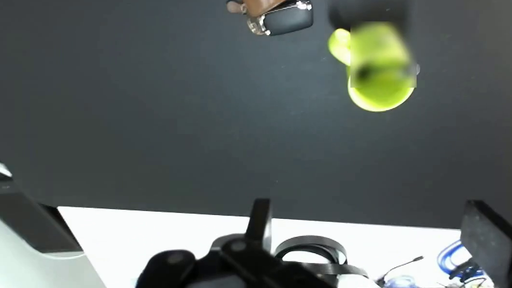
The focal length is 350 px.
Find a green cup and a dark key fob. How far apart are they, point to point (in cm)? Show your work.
Green cup: at (370, 49), depth ≈ 46.7 cm
Dark key fob: at (289, 18), depth ≈ 49.2 cm
Gap in the image plane ≈ 12.0 cm
Depth gap = 49.2 - 46.7 = 2.5 cm
Straight-line distance = sqrt(gap in the image plane^2 + depth gap^2) = sqrt(12.0^2 + 2.5^2) = 12.3 cm
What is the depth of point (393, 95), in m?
0.481
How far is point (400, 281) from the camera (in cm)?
99.2
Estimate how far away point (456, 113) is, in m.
0.615
